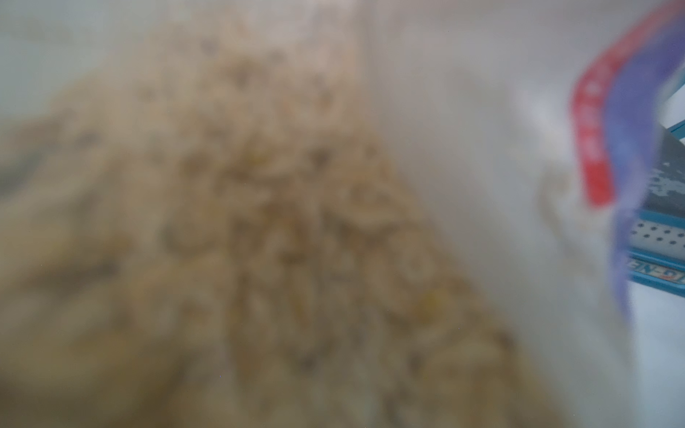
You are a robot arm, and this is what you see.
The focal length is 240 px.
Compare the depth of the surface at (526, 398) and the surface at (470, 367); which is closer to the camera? the surface at (526, 398)
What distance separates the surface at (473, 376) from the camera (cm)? 7.7cm
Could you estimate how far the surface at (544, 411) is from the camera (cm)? 5.8cm
